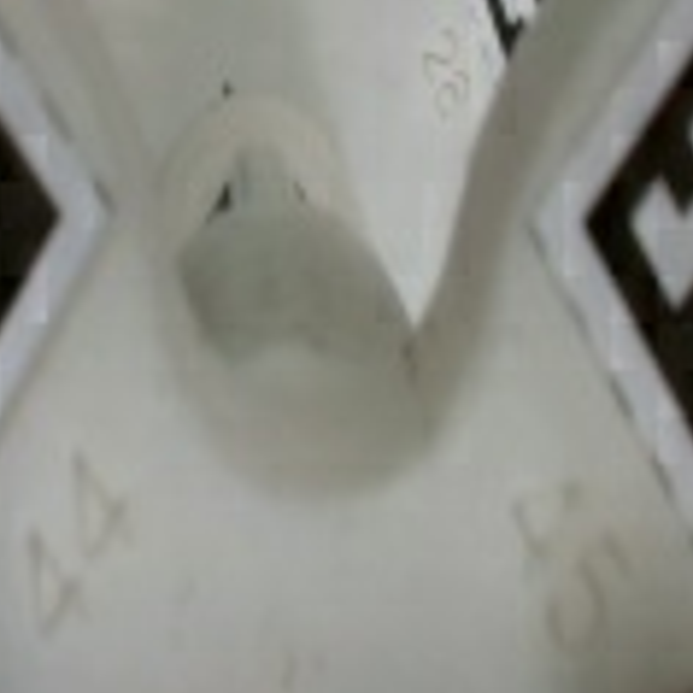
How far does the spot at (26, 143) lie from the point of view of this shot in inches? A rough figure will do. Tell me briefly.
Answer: Somewhere near 2 in.
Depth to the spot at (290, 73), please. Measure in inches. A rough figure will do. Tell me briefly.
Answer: Roughly 7 in from the viewpoint.
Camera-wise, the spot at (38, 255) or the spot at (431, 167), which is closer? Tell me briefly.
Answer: Should be the spot at (38, 255).
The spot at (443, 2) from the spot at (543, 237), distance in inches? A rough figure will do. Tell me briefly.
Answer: I'd say 5 in.
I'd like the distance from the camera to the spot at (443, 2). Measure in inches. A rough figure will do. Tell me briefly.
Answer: It's about 7 in away.
